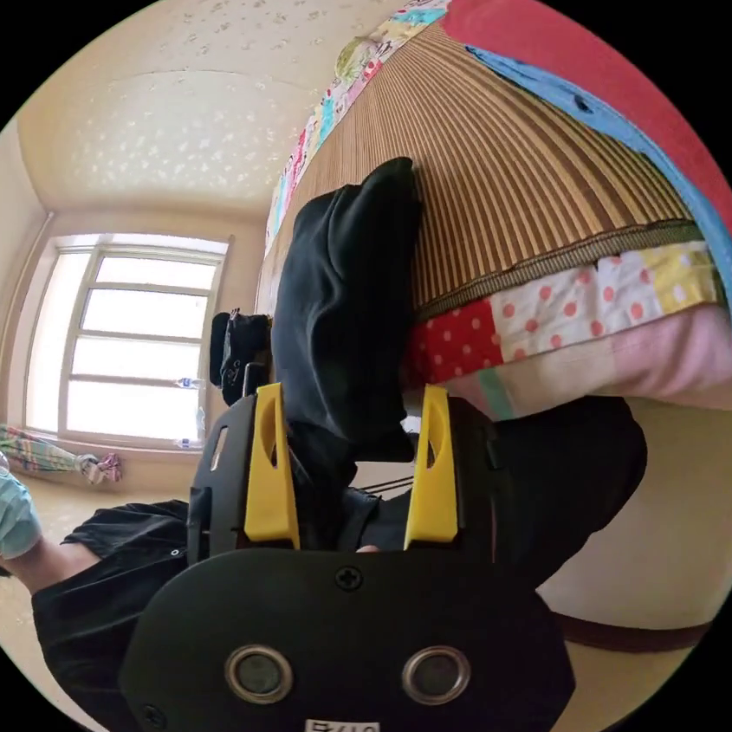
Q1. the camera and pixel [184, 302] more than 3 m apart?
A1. nope

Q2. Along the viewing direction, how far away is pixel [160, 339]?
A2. 1.77 m, roughly.

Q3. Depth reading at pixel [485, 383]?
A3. Roughly 0.21 m.

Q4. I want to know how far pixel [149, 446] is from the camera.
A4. It's roughly 1.57 m from the lens.

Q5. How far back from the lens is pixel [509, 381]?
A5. Depth: 0.19 m.

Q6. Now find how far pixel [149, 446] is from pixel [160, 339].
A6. Around 1.01 m, point to point.

